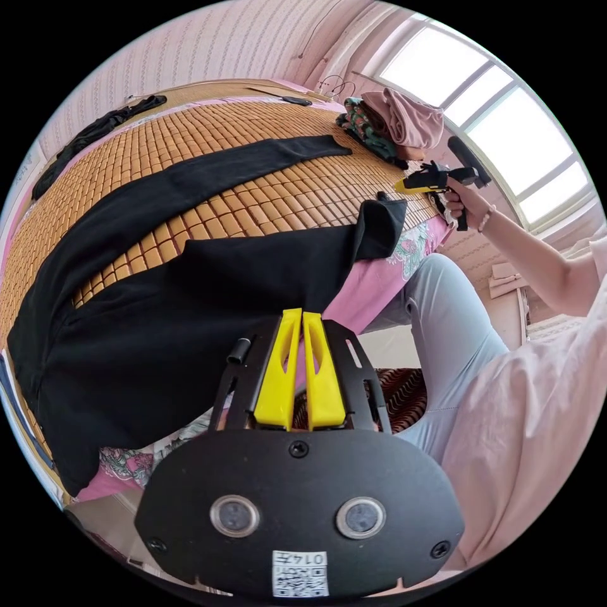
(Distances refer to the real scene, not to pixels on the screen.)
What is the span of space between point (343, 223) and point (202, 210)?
26.1cm

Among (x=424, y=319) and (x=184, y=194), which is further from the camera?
(x=424, y=319)

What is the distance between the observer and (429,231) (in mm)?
481

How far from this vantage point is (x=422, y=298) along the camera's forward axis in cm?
39.9

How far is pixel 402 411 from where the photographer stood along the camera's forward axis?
32.5 centimetres

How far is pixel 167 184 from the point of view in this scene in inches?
8.56

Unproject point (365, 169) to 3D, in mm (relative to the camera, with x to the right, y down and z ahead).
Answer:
(188, -442, 445)

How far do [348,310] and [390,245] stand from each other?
17.0 cm

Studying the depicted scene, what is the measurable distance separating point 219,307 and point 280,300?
0.08 metres

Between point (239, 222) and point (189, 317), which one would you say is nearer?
point (189, 317)

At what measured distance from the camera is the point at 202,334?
180mm

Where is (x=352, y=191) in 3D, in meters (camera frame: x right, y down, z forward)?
(0.115, -0.290, 0.375)

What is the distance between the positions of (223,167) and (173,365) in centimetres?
36.8

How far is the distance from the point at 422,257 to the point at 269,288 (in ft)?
1.52

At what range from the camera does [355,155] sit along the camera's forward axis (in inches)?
18.27

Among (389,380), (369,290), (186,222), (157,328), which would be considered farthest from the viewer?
(389,380)

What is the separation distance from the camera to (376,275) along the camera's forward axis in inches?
12.95

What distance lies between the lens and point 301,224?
0.29 meters

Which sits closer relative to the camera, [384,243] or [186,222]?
[186,222]

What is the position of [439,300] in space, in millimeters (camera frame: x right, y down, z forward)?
(318, -22, 356)

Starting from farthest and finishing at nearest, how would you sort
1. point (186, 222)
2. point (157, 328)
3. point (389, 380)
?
point (389, 380), point (186, 222), point (157, 328)

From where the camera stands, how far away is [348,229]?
303mm

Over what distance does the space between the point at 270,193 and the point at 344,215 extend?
157mm
